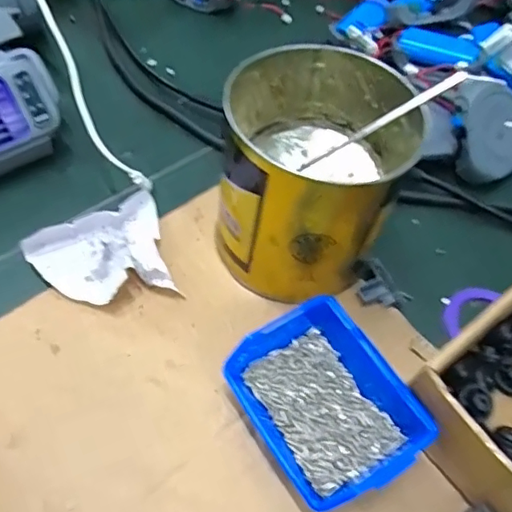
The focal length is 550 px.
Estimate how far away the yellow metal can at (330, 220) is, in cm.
37.6
